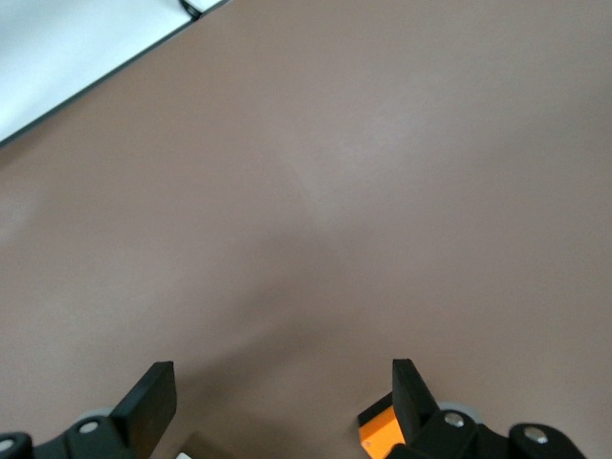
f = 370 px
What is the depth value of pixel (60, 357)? 55.8 cm
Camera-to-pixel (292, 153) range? 51.7 cm
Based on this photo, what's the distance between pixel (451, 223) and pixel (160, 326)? 45.0 cm
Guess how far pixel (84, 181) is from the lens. 53.2 cm
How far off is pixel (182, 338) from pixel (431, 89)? 50.4 cm
